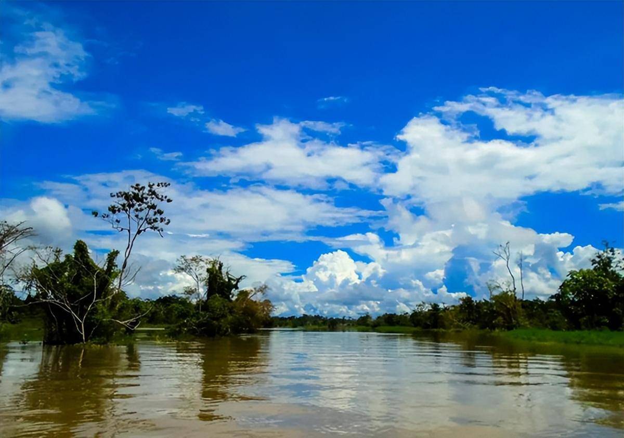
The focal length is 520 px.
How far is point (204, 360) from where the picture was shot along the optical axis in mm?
23312

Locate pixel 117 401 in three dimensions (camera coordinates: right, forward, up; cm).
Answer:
(-447, 1197, -420)

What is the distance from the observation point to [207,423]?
970cm

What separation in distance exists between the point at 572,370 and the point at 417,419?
11876mm

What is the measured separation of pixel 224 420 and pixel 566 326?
142ft

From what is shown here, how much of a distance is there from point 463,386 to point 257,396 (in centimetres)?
610

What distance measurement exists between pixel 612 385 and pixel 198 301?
1615 inches

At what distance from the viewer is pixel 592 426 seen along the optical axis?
970 centimetres

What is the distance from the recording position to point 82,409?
1089cm

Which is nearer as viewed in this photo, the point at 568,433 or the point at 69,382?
the point at 568,433

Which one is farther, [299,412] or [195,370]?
[195,370]

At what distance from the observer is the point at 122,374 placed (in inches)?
692

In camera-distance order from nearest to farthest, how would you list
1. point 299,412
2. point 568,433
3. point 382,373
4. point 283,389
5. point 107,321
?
point 568,433, point 299,412, point 283,389, point 382,373, point 107,321

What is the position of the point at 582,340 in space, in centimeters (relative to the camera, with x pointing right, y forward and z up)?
(1832, 3519, -822)

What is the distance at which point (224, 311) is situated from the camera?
49.2 meters

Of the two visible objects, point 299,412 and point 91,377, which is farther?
point 91,377

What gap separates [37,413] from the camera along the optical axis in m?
10.3

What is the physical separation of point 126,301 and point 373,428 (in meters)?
28.9

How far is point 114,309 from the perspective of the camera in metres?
33.9

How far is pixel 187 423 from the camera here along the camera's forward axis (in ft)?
31.9

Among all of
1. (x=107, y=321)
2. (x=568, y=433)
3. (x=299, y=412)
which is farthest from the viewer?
(x=107, y=321)

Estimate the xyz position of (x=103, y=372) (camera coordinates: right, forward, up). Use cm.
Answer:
(-723, 1800, -530)

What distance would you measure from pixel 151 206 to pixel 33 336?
14.4 m
